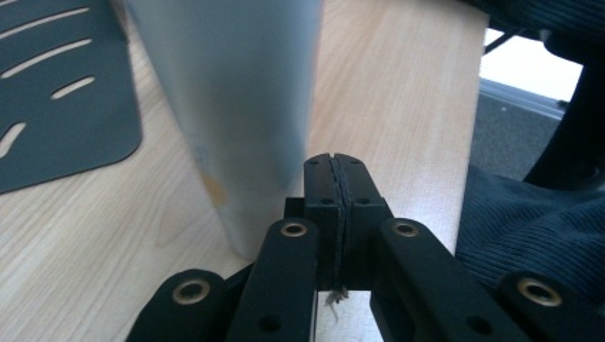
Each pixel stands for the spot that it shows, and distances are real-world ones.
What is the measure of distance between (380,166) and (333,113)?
4.5cm

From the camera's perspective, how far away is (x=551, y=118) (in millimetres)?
1011

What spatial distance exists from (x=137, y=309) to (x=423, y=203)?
0.141 m

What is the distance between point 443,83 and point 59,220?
0.236 meters

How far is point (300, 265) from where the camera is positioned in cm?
6.2

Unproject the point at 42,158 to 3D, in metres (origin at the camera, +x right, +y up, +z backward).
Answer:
(-0.138, 0.007, -0.162)

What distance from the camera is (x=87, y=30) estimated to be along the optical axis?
22.2 centimetres

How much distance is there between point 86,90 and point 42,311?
0.129 m

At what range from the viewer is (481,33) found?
24.5cm

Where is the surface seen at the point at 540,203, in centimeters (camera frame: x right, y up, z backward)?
(18.5, -2.5, -23.9)

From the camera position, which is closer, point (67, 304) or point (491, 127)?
point (67, 304)

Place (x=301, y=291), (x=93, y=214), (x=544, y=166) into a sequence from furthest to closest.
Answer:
(x=544, y=166)
(x=93, y=214)
(x=301, y=291)

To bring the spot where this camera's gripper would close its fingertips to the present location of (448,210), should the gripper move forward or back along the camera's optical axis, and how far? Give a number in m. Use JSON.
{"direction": "forward", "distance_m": 0.045}

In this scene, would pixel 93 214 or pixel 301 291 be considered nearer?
pixel 301 291

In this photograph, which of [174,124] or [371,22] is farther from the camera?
[371,22]

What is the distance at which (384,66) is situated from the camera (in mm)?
217

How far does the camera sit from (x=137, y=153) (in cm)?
16.8

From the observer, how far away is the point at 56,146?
0.167 meters

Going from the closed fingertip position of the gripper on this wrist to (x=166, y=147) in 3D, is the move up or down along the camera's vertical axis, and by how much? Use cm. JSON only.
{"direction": "up", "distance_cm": 2.1}

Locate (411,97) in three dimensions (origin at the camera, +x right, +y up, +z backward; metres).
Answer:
(0.071, 0.048, -0.202)

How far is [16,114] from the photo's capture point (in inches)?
7.01

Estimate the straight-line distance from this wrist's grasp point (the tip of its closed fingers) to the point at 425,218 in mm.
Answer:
69

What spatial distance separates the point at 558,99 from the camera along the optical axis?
99.0 cm

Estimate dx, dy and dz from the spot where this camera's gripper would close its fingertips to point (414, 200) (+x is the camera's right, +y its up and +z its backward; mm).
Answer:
(49, -8, -48)

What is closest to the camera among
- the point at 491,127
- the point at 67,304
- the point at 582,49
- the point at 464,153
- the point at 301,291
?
the point at 301,291

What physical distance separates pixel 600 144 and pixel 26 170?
450 millimetres
